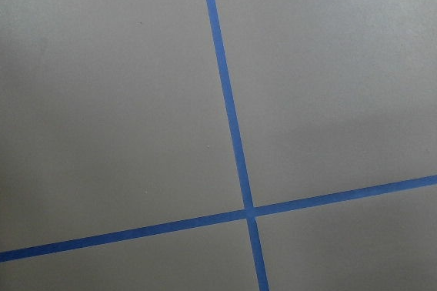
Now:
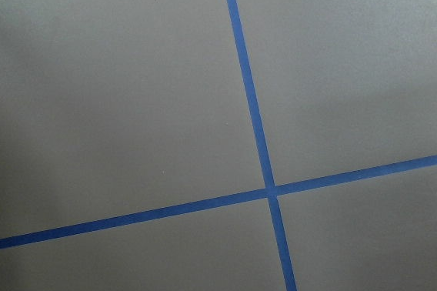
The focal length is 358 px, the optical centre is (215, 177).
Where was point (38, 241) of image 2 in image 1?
[23, 257]
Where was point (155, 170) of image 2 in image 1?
[139, 190]
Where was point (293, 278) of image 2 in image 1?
out of view
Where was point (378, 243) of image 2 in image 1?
[350, 264]
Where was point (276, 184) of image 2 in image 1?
[255, 205]
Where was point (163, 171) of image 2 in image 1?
[146, 191]
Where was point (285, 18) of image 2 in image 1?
[267, 45]
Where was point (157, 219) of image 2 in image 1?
[139, 237]
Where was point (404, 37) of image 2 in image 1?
[380, 66]
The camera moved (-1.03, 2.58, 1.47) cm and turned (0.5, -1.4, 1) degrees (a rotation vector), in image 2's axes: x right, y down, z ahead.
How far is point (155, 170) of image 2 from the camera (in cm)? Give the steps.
In image 1: (139, 190)
Lens distortion: small
With the camera's turn undone = (139, 190) rotated by (-0.5, 1.4, -1) degrees = (148, 194)
Disparity in y = 194 - 170 = 24 px
Pixels from centre = 194 - 177 = 17 px
Depth = (focal length * move down - pixels from centre * move ahead) / disparity = (358 * 2.58 - 17 * 1.47) / 24 = (923.64 - 24.99) / 24 = 898.65 / 24 = 37.4 cm
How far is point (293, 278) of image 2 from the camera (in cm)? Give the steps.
In image 1: out of view, so can't triangulate
Estimated depth: about 35.8 cm
